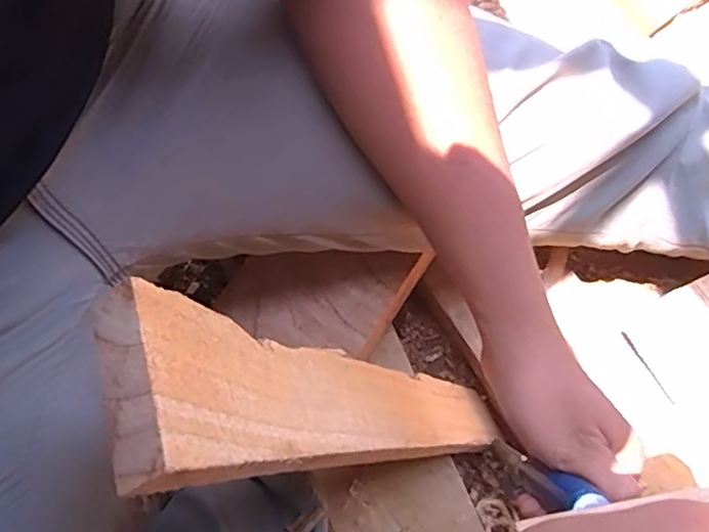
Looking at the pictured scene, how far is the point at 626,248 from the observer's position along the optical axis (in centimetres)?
49.2

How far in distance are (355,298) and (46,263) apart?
0.235 metres

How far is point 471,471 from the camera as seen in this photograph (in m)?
0.528

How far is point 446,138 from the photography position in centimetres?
32.9

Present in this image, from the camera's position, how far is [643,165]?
456mm

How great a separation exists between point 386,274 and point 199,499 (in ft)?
0.682

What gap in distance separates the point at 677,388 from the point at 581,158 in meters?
0.240

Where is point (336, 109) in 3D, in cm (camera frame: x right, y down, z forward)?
(-1.0, -8.9, 35.5)

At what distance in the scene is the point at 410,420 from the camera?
1.283 ft

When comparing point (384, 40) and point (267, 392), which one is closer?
point (267, 392)

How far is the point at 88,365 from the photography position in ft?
1.019

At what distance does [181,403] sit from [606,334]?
1.432ft

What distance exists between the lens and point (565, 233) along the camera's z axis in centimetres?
46.0

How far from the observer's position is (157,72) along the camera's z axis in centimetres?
32.9

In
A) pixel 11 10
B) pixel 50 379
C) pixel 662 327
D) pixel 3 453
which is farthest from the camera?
pixel 662 327

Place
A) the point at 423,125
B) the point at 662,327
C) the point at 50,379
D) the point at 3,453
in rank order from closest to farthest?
the point at 3,453, the point at 50,379, the point at 423,125, the point at 662,327

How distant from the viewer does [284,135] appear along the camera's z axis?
35.0 cm

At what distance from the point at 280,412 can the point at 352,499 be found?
10.01 inches

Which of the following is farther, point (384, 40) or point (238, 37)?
point (238, 37)

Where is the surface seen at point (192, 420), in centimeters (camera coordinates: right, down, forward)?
(-5.8, 5.6, 22.3)

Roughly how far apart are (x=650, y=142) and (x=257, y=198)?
28.7cm

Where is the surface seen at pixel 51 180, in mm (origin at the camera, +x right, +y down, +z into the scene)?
(-144, -41, 296)
